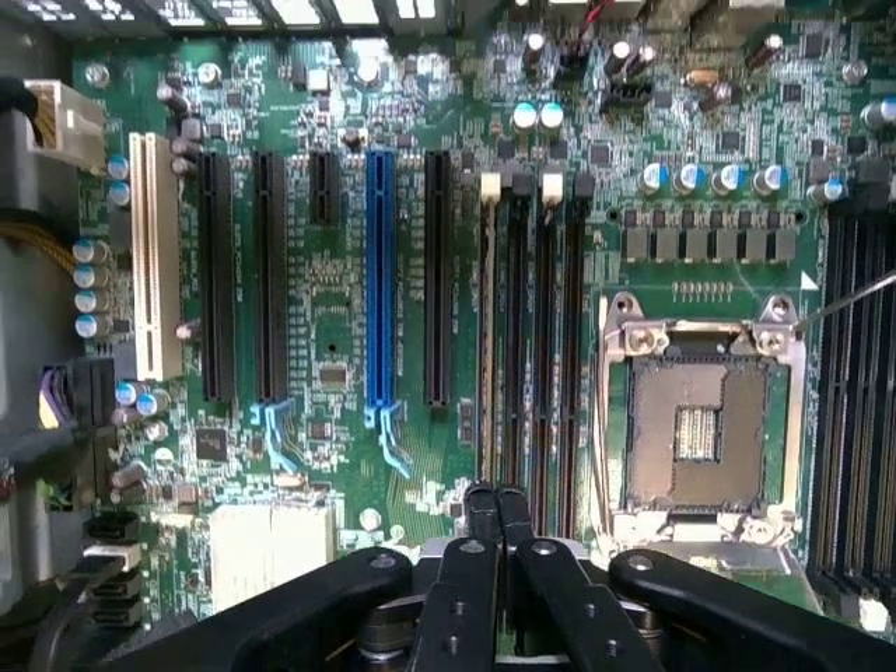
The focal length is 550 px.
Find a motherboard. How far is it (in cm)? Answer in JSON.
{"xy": [394, 272], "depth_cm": 19.9}
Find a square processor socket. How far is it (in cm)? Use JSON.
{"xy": [695, 437], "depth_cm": 20.1}
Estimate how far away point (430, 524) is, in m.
0.209
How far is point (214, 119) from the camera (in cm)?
20.0
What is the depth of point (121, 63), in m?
0.199
